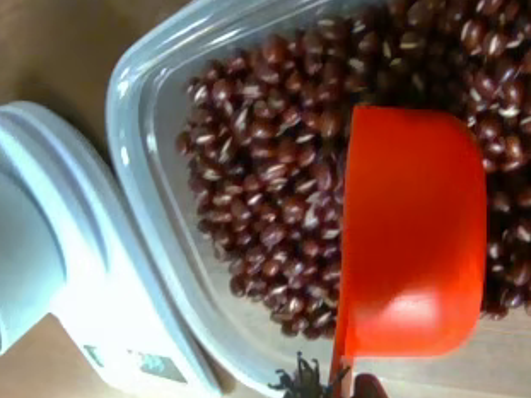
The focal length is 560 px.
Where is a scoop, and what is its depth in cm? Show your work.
Position in the image: (415, 180)
Edges: (405, 355), (422, 111)
Size in pixels = √((422 - 405)² + (355 - 111)²) = 245 px
True size ≈ 5.4 cm
Distance = focal length · true size / size in pixels = 560 · 5.4 / 245 = 12.3 cm
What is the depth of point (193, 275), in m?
0.19
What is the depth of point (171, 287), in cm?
18.7
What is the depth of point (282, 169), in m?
0.16
